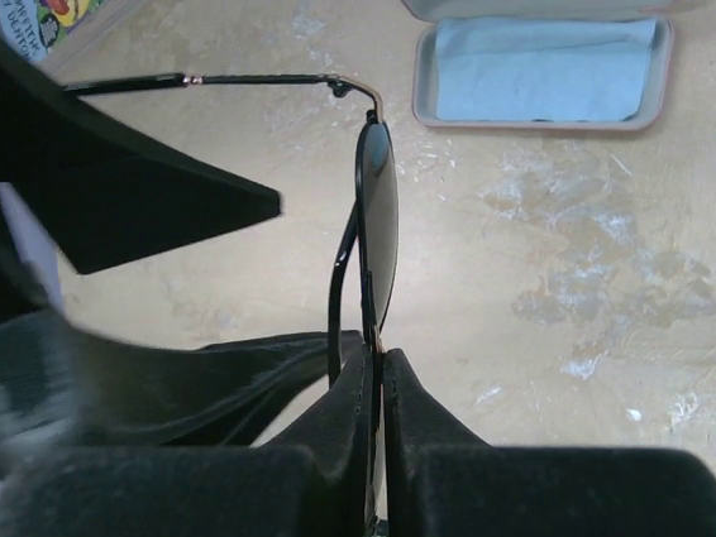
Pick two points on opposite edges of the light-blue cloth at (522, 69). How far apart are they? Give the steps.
Real size ≈ 13.7 cm
Edges: (438, 69), (646, 70)
Apparent size = √((646 - 438)² + (70 - 69)²) = 208 px
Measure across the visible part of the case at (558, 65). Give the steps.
Real size ≈ 16.3 cm
Edges: (415, 65), (668, 65)
Apparent size = 668 - 415 = 253 px
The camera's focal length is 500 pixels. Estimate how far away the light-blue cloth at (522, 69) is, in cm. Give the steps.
Distance = focal length · real size / apparent size = 500 · 13.7 / 208 = 32.9 cm
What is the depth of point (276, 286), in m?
0.44
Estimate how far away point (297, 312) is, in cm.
43.7
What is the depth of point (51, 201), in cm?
14.2
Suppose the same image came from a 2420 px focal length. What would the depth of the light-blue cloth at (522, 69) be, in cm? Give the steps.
Distance = focal length · real size / apparent size = 2420 · 13.7 / 208 = 159.4 cm
